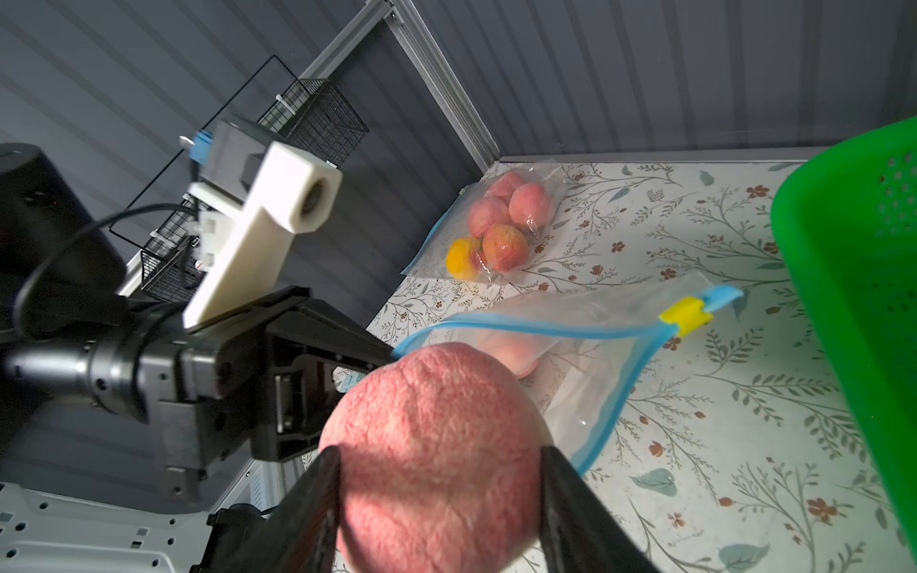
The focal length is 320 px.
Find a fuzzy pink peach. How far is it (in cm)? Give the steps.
Location: (437, 430)
Edges: (341, 457), (539, 457)
Size in pixels = 539 - 341 = 198 px
Actual size ≈ 5.3 cm
Distance from the camera = focal length * actual size / size in pixels = 320 * 5.3 / 198 = 8.6 cm
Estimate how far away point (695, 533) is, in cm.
24.6
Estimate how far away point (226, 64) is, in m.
0.514
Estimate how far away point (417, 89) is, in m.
0.686
